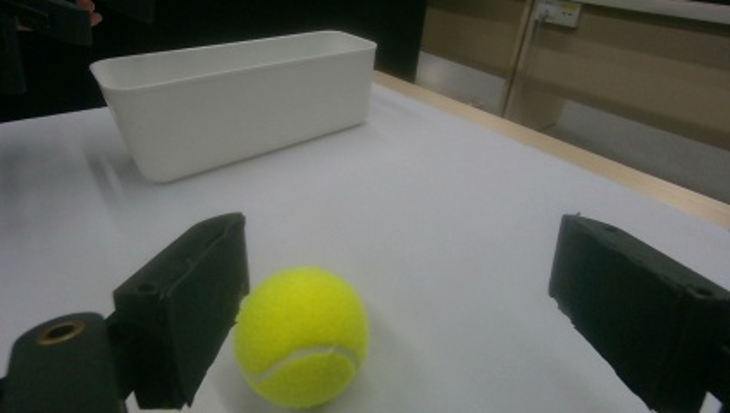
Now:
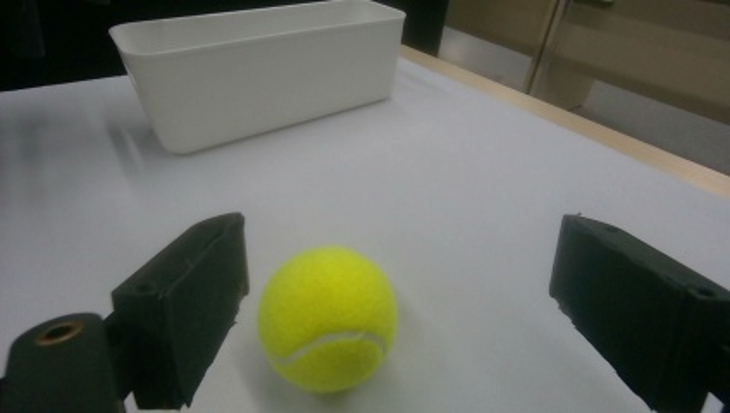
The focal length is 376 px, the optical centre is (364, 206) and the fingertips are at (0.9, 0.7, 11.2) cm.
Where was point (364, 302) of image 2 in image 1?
[335, 317]
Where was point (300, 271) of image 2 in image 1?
[274, 290]
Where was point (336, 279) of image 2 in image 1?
[308, 297]
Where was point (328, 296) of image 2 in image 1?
[301, 314]
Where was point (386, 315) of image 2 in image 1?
[357, 330]
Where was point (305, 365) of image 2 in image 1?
[280, 381]
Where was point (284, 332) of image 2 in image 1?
[260, 350]
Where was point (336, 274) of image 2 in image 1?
[308, 292]
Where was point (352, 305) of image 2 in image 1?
[323, 321]
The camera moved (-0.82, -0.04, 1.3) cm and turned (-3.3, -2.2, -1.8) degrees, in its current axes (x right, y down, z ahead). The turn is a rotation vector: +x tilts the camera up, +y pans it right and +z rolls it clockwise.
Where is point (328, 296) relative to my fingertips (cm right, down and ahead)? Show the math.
Match in image 1: (301, 314)
Lens distortion: small, but the parallax is too slight for a reliable depth
Estimated depth ≈ 15.2 cm
Right of the camera = (x − centre x) × depth ÷ focal length = (328 − 364) × 15.2 ÷ 376 = -1.5 cm
Down from the camera = (y − centre y) × depth ÷ focal length = (296 − 206) × 15.2 ÷ 376 = 3.6 cm
From the fingertips = (right, down, depth) − fingertips = (-1.5, 3.6, 15.2) − (0.9, 0.7, 11.2) = (-2.4, 2.9, 4.0) cm
If I closed now, would that point be between the fingertips? no
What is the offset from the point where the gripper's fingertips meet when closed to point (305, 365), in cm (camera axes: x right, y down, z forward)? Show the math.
Match in image 1: (280, 381)
Lens distortion: small, but the parallax is too slight for a reliable depth
Estimated depth ≈ 15.3 cm
Right of the camera = (x − centre x) × depth ÷ focal length = (305 − 364) × 15.3 ÷ 376 = -2.4 cm
Down from the camera = (y − centre y) × depth ÷ focal length = (365 − 206) × 15.3 ÷ 376 = 6.5 cm
From the fingertips = (right, down, depth) − fingertips = (-2.4, 6.5, 15.3) − (0.9, 0.7, 11.2) = (-3.3, 5.8, 4.1) cm
If I closed now, would that point be between the fingertips? no
